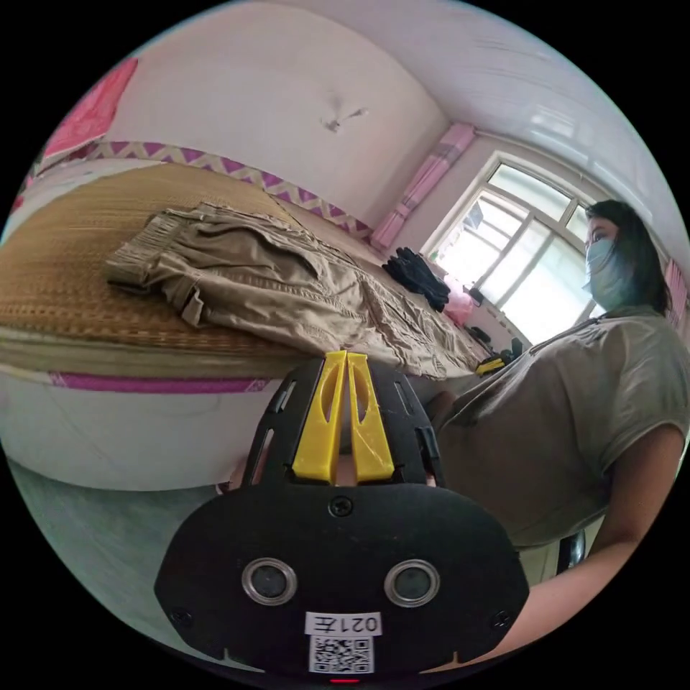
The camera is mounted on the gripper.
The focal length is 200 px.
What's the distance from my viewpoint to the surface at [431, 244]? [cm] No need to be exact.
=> Around 268cm.
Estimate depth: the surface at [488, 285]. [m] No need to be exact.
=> Roughly 2.28m.
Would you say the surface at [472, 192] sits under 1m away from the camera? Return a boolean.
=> false
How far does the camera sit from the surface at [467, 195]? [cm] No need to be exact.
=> 214cm or so.
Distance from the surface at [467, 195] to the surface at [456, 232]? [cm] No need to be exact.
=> Best guess: 64cm.
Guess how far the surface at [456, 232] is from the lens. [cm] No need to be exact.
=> About 250cm from the camera.
